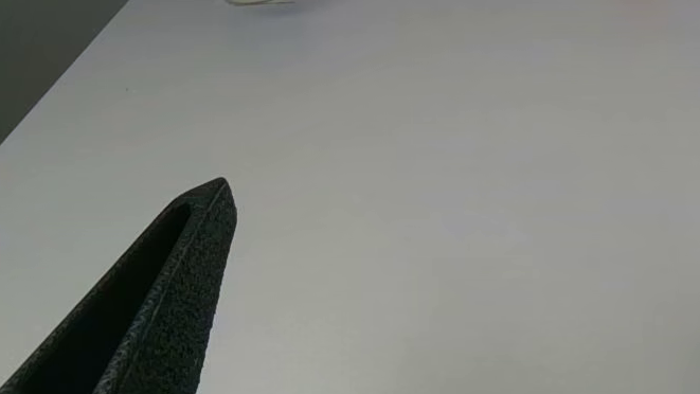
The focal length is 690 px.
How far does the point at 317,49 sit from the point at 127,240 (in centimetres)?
19.6

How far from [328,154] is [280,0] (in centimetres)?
22.0

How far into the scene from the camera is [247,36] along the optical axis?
0.51 metres

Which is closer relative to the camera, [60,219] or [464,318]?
[464,318]

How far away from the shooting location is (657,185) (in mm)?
311

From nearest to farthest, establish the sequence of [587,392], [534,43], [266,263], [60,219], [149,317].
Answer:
[149,317] → [587,392] → [266,263] → [60,219] → [534,43]

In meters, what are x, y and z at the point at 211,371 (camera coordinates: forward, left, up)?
(0.278, 0.053, -0.069)

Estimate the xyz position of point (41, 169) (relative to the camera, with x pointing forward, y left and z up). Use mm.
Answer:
(414, 170, 15)

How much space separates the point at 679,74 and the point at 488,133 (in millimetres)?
126

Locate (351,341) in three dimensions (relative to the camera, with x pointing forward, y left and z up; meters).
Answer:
(0.276, -0.001, -0.058)

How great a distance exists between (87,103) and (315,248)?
22.3cm

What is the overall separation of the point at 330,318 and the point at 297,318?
0.048 feet

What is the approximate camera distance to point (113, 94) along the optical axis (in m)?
0.47

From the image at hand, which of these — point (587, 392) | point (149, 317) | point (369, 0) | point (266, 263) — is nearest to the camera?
point (149, 317)

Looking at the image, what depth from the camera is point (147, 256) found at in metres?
0.10

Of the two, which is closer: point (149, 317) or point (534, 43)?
point (149, 317)

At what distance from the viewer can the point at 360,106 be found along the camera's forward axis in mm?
410

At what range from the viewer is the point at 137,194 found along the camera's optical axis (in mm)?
380

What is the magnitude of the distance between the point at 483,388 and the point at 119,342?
0.590 feet

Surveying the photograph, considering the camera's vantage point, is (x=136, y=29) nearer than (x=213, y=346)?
No

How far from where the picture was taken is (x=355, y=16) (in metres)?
0.51

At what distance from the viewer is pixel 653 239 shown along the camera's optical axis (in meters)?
0.28

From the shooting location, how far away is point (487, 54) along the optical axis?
436 millimetres
